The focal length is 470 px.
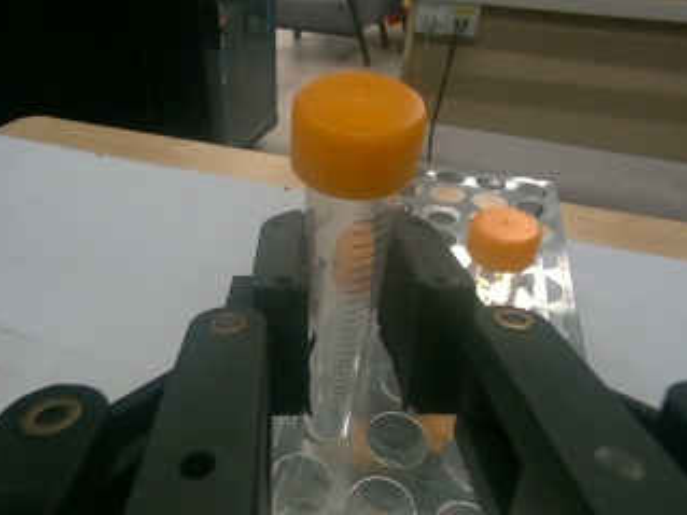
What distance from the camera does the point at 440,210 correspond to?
0.26 metres

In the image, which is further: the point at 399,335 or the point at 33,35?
the point at 33,35

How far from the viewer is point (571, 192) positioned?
76.35 inches

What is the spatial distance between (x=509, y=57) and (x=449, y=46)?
0.17 metres

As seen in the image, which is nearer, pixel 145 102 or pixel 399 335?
pixel 399 335

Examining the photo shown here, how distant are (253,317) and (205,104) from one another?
156.0 centimetres

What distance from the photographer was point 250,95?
1.81 metres

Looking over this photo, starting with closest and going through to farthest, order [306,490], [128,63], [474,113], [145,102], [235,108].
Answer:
[306,490], [128,63], [145,102], [474,113], [235,108]

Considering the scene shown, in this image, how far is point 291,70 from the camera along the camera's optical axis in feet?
10.30

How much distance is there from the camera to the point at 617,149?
1.40m

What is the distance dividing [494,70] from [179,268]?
1330 mm

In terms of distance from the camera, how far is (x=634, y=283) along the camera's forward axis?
0.35 metres

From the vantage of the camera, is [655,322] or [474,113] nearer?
[655,322]

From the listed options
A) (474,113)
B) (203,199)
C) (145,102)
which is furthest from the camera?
(474,113)

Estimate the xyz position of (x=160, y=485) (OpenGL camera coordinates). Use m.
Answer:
(-0.018, -0.022, -0.044)

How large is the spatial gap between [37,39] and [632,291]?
123.6 centimetres

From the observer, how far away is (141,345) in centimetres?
26.3

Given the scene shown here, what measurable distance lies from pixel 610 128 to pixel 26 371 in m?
1.53

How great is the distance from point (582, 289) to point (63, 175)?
44.2cm

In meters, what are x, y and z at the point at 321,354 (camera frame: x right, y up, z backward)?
(-0.005, -0.020, -0.099)

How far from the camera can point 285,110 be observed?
2.46m

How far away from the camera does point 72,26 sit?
1.08m

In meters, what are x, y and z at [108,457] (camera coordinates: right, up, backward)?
(-0.029, -0.025, -0.056)
